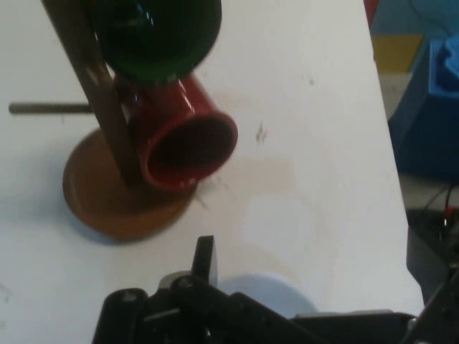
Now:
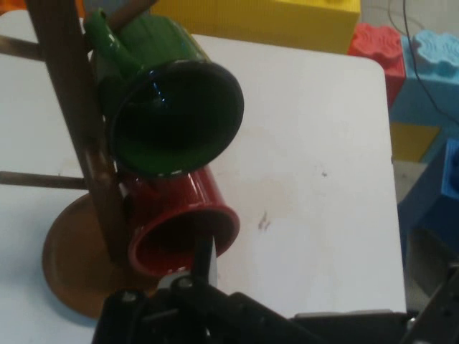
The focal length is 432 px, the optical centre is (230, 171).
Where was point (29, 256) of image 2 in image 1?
[51, 194]
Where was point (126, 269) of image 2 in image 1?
[141, 190]
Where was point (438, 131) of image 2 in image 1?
[421, 37]
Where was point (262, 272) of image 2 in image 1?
[265, 177]
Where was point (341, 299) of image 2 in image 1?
[339, 188]
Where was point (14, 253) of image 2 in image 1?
[36, 193]
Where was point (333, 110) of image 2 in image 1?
[312, 20]
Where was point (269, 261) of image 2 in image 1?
[270, 166]
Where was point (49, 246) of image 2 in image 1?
[67, 181]
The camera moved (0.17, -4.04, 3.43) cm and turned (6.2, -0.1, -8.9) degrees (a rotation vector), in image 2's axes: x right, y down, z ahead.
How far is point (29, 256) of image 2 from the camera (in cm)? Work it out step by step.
Same point in image 1: (51, 194)
Lens distortion: small
With the camera's turn undone = (51, 194) rotated by (-6.2, 0.1, 8.9) degrees = (45, 213)
Disparity in y = 213 - 256 = -43 px
Pixels from centre = 213 - 171 = 42 px
Depth = (focal length · move down - pixels from centre · move ahead) / disparity = (432 · (-4.04) - 42 · 3.43) / (-43) = (-1745.28 - 144.06) / (-43) = -1889.34 / (-43) = 43.9 cm
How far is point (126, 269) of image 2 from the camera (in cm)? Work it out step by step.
Same point in image 1: (141, 190)
Lens distortion: small
With the camera's turn undone = (141, 190) rotated by (-6.2, 0.1, 8.9) degrees = (135, 223)
Disparity in y = 223 - 269 = -46 px
Pixels from centre = 223 - 171 = 52 px
Depth = (focal length · move down - pixels from centre · move ahead) / disparity = (432 · (-4.04) - 52 · 3.43) / (-46) = (-1745.28 - 178.36) / (-46) = -1923.64 / (-46) = 41.8 cm
